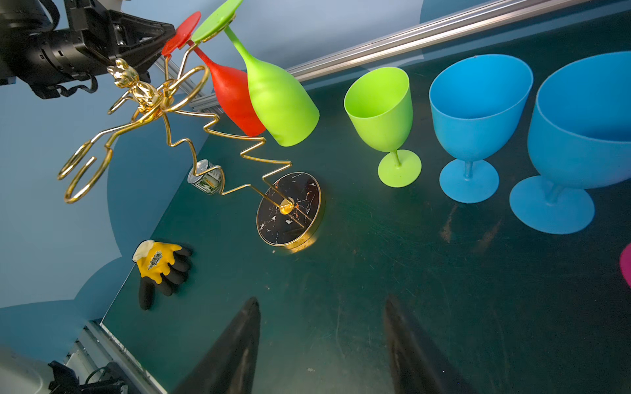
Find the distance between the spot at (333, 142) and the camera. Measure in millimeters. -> 508 millimeters.
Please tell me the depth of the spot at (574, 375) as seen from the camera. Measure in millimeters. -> 205 millimeters.
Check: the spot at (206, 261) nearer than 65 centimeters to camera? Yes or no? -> Yes.
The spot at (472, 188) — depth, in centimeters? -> 32.2 centimeters.
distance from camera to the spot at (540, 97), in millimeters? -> 188 millimeters.
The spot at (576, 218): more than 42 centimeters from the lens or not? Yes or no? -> No.
